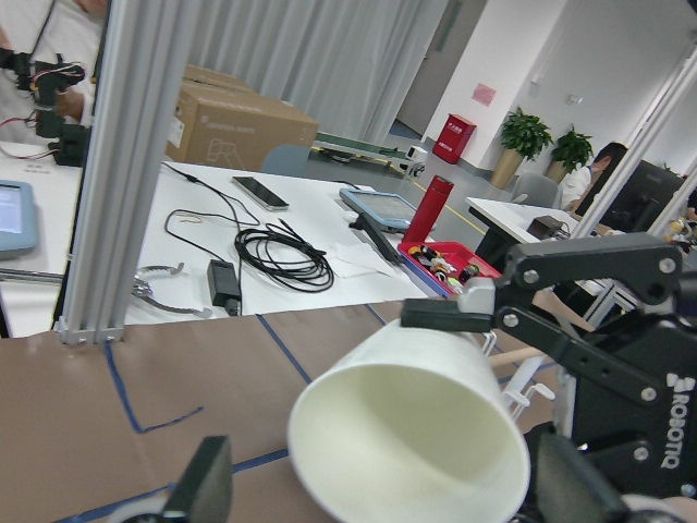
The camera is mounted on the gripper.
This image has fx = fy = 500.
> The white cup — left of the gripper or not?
no
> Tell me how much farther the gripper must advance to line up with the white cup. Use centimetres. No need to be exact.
about 5 centimeters
